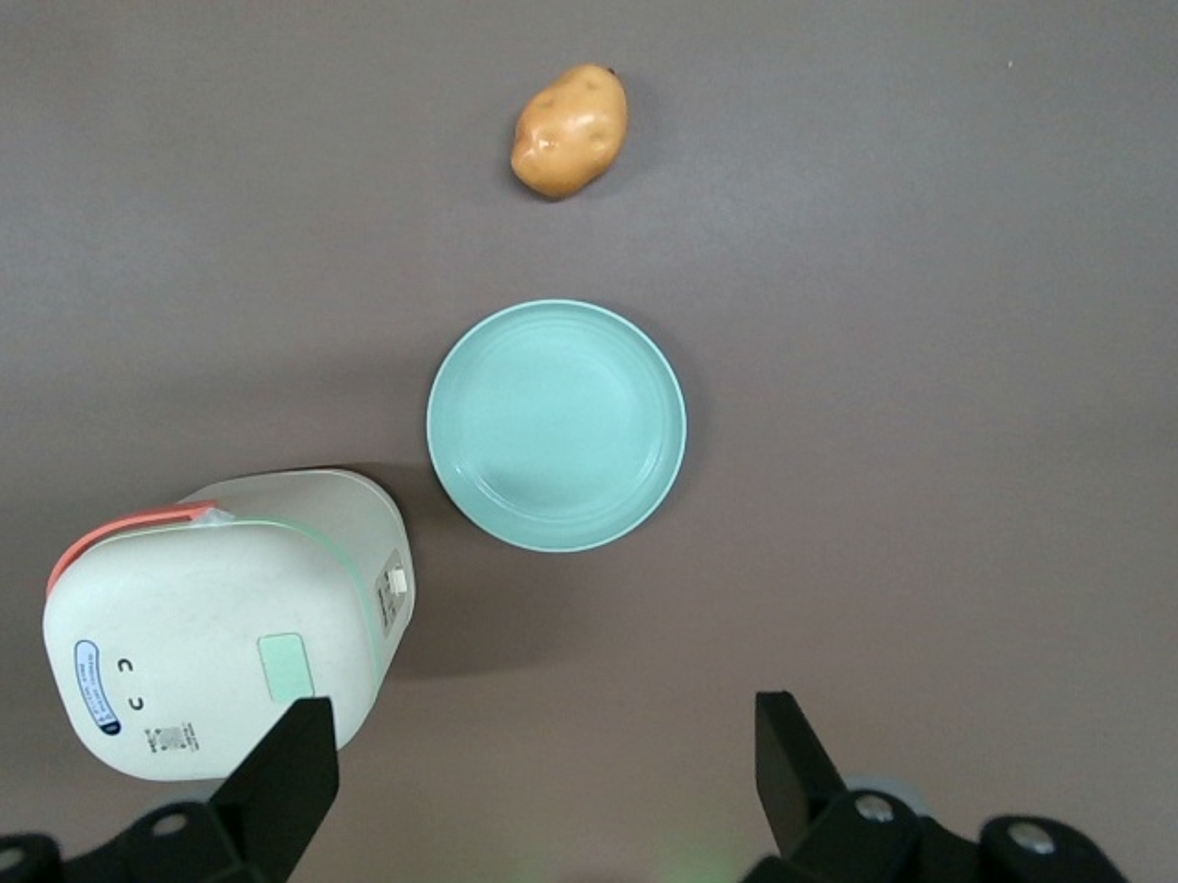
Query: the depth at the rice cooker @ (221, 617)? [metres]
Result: 0.408 m
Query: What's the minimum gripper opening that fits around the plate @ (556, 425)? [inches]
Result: 7.9 in
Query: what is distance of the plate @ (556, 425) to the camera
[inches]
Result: 22.4 in
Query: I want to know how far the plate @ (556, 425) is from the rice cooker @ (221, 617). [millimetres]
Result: 270 mm
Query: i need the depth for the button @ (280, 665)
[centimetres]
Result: 41.5 cm
